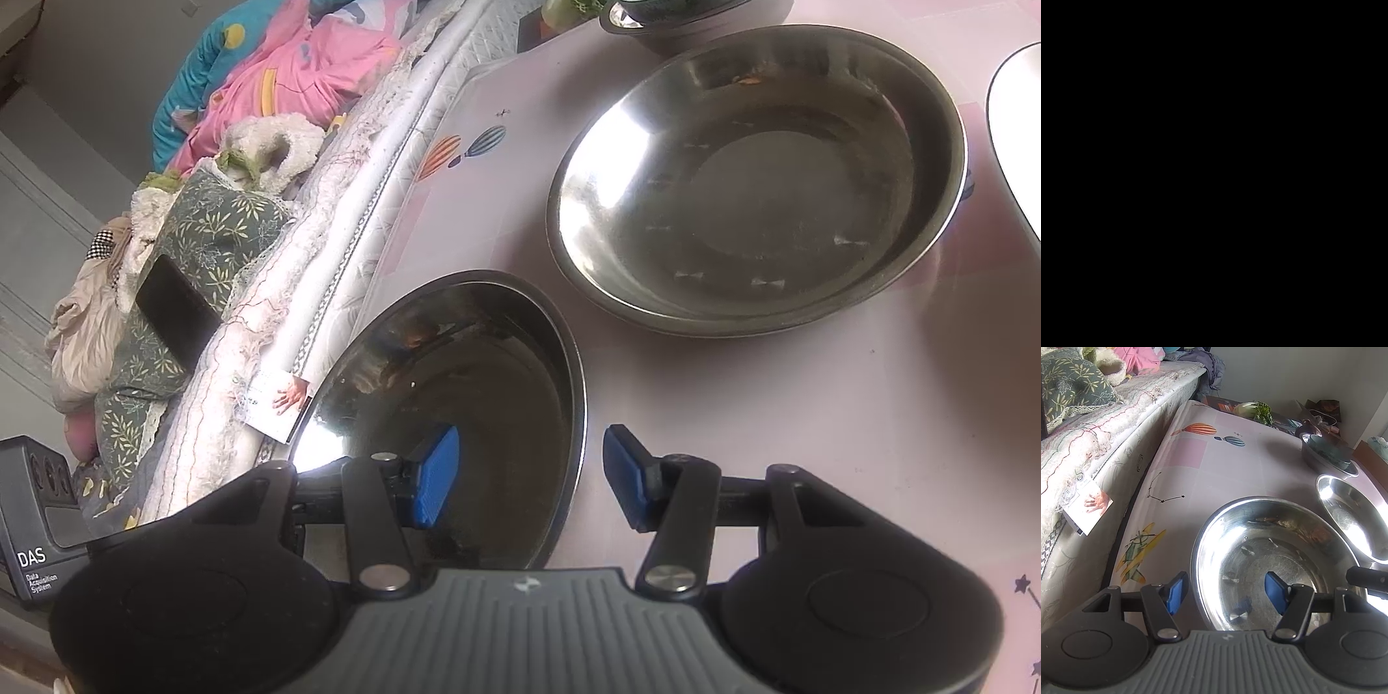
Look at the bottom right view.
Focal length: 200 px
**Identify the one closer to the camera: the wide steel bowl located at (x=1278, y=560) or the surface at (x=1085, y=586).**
The wide steel bowl located at (x=1278, y=560) is the nearer one.

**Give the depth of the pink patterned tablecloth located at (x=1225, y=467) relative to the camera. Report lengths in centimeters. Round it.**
I'd say 30cm.

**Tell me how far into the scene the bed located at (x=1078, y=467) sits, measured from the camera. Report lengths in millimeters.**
That's 164mm.

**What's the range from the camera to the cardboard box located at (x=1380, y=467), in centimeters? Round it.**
Depth: 80cm.

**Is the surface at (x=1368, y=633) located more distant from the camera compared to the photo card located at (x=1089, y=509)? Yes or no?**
no

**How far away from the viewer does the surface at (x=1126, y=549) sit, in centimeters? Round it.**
Estimated at 20cm.

